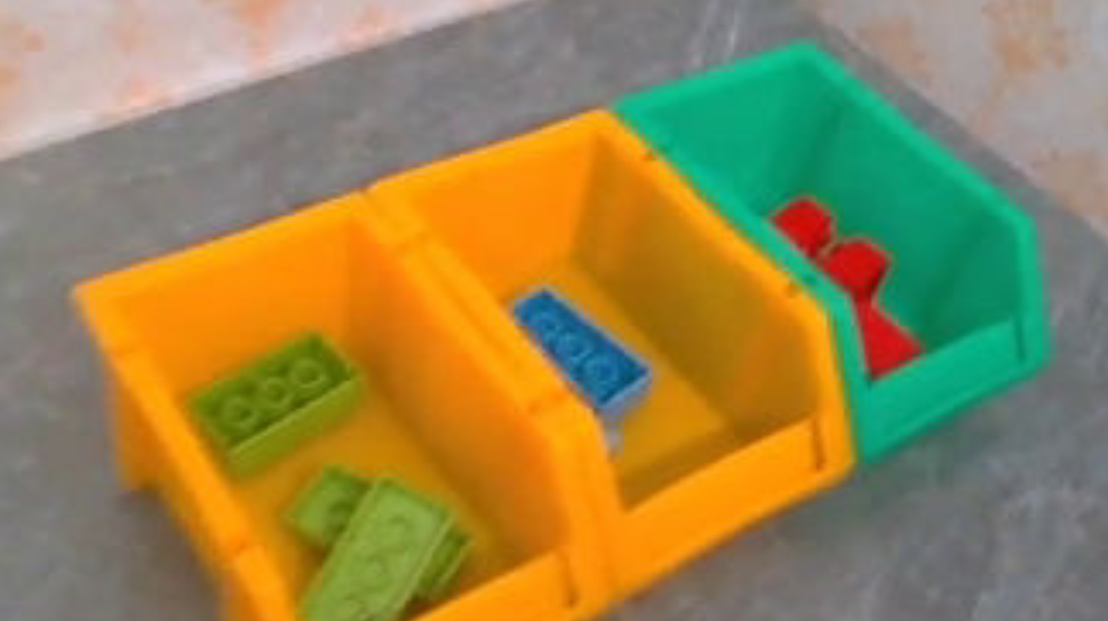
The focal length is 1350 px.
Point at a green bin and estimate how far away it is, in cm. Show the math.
Location: (945, 365)
Opposite edges: (749, 59), (989, 397)
Span in the image = sqrt((989 - 749)**2 + (397 - 59)**2) = 415 px
True span ~ 18.6 cm
Distance = focal length * true span / span in the image = 1350 * 18.6 / 415 = 60.5 cm
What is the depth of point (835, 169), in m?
0.64
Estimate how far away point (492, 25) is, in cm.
74.9
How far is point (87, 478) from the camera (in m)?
0.52
